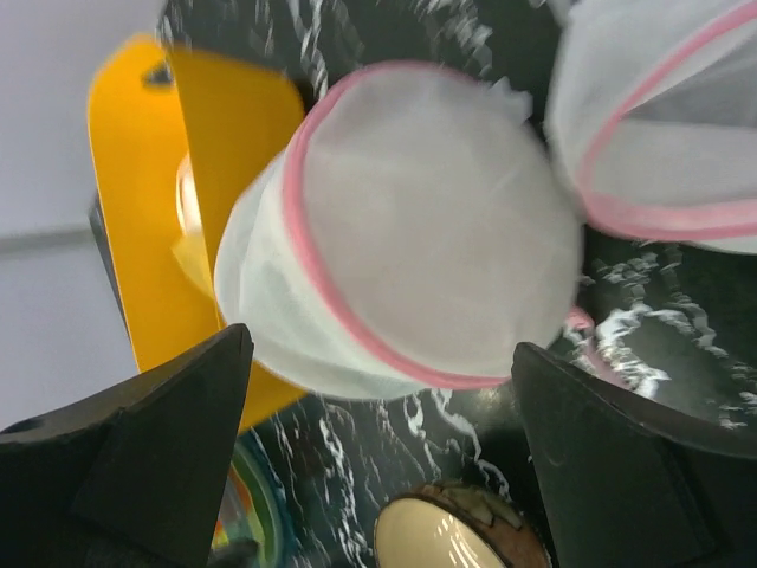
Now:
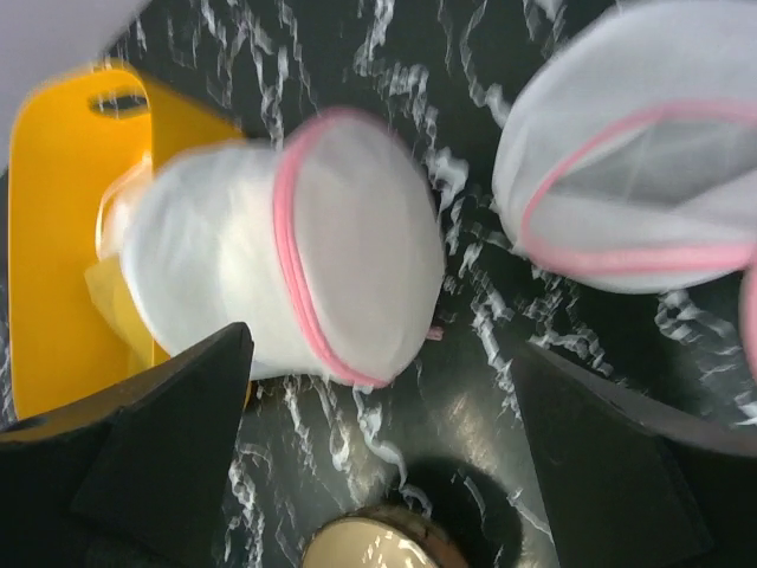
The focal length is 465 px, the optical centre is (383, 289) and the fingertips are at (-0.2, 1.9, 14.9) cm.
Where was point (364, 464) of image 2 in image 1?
[439, 431]
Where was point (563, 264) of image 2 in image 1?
[641, 226]
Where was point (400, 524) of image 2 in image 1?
[463, 510]
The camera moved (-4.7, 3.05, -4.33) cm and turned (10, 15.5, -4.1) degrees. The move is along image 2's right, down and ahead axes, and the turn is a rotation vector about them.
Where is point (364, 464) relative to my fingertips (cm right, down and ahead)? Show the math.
Match in image 1: (439, 431)
Lens distortion: small
With the camera's turn undone = (439, 431) rotated by (-10, -15.5, 4.1) degrees = (297, 527)
Disparity in x = 297 - 364 = -67 px
Pixels from centre = 297 - 383 = -86 px
Depth = (focal length * move right - pixels from centre * move ahead) / disparity = (465 * (-4.7) - (-86) * (-4.33)) / (-67) = (-2185.5 - 372.38) / (-67) = -2557.88 / (-67) = 38.2 cm
Right of the camera = (x - centre x) * depth / focal length = (364 - 383) * 38.2 / 465 = -1.6 cm
Down from the camera = (y - centre y) * depth / focal length = (464 - 289) * 38.2 / 465 = 14.4 cm
Offset = (right, down, depth) - fingertips = (-1.6, 14.4, 38.2) - (-0.2, 1.9, 14.9) = (-1.4, 12.5, 23.3) cm
Between the fingers? no
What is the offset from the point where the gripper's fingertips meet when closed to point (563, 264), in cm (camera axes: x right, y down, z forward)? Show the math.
Match in image 1: (641, 226)
Lens distortion: small
With the camera's turn undone = (641, 226) rotated by (-10, -15.5, 4.1) degrees = (494, 323)
Disparity in x = 494 - 563 = -69 px
Pixels from centre = 494 - 383 = 111 px
Depth = (focal length * move right - pixels from centre * move ahead) / disparity = (465 * (-4.7) - 111 * (-4.33)) / (-69) = (-2185.5 - (-480.63)) / (-69) = -1704.87 / (-69) = 24.7 cm
Right of the camera = (x - centre x) * depth / focal length = (563 - 383) * 24.7 / 465 = 9.6 cm
Down from the camera = (y - centre y) * depth / focal length = (264 - 289) * 24.7 / 465 = -1.3 cm
Offset = (right, down, depth) - fingertips = (9.6, -1.3, 24.7) - (-0.2, 1.9, 14.9) = (9.8, -3.2, 9.8) cm
Between the fingers? no
